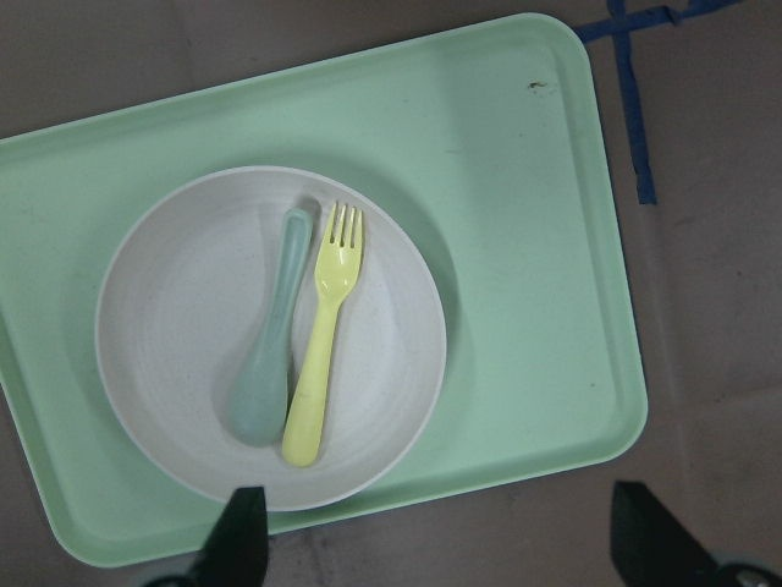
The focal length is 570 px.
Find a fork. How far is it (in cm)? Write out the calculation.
Location: (337, 265)
Edge pixels: (293, 463), (351, 207)
Size in the image = sqrt((351 - 293)**2 + (463 - 207)**2) = 262 px
Actual size ~ 15.5 cm
Distance from the camera = focal length * actual size / size in the image = 570 * 15.5 / 262 = 33.7 cm
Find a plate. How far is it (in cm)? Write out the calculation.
Location: (186, 292)
Edge pixels: (146, 214), (395, 463)
Size in the image = sqrt((395 - 146)**2 + (463 - 214)**2) = 352 px
Actual size ~ 20.1 cm
Distance from the camera = focal length * actual size / size in the image = 570 * 20.1 / 352 = 32.5 cm
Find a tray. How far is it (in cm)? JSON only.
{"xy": [466, 129], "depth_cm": 31.9}
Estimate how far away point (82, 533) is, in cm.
34.9
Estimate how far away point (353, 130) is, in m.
0.319
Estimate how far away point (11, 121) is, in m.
0.318
